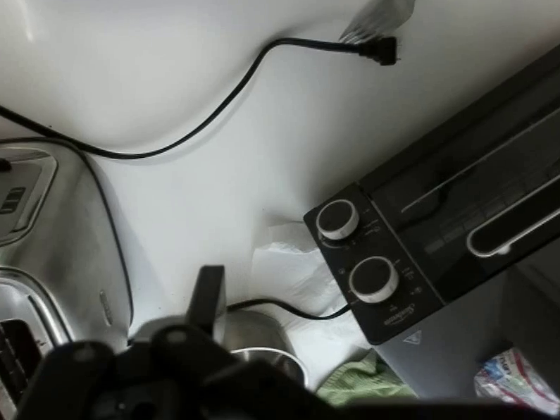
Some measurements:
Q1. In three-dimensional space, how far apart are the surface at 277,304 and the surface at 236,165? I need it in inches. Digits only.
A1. 8.2

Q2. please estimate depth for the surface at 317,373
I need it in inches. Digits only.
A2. 29.6

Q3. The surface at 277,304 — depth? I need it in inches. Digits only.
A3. 26.0

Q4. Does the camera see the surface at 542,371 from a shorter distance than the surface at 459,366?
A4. Yes.

